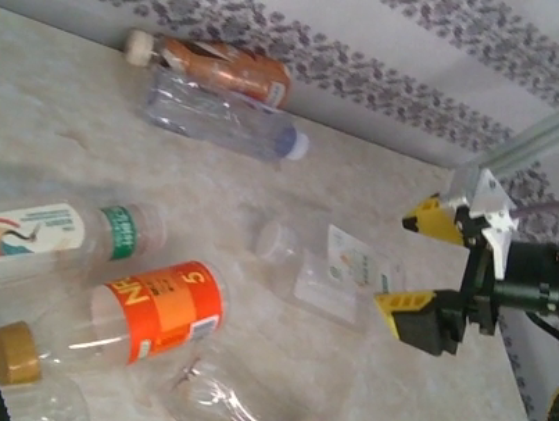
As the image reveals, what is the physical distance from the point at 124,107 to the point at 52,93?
2.58 inches

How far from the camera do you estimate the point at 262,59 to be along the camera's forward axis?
0.563 m

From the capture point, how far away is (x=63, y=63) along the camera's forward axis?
47.8 centimetres

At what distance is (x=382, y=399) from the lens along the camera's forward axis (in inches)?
21.75

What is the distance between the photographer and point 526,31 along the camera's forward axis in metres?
0.622

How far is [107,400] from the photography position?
37.9cm

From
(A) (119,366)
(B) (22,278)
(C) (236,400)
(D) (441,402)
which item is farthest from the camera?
(D) (441,402)

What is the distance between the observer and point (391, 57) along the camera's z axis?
2.062 ft

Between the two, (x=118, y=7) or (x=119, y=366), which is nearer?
(x=119, y=366)

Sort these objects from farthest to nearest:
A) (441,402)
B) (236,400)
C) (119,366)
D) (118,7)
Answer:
(441,402)
(118,7)
(236,400)
(119,366)

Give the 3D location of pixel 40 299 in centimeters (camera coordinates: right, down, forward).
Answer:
(-16.7, 6.2, 37.8)

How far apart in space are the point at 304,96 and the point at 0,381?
0.463 meters

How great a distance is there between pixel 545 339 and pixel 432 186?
0.881 feet

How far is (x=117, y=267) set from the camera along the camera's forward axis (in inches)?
16.63

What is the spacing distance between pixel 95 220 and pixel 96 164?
10.0cm

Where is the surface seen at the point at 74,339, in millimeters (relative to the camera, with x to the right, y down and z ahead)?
(-133, 83, 350)

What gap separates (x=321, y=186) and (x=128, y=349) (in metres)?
0.339

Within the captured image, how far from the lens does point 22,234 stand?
0.330m

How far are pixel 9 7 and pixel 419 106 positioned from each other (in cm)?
49.6

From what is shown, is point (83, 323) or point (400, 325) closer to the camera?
point (83, 323)

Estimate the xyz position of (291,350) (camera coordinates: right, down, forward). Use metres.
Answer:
(0.011, 0.129, 0.504)

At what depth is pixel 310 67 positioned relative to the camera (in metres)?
0.620

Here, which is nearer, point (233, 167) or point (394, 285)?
point (233, 167)
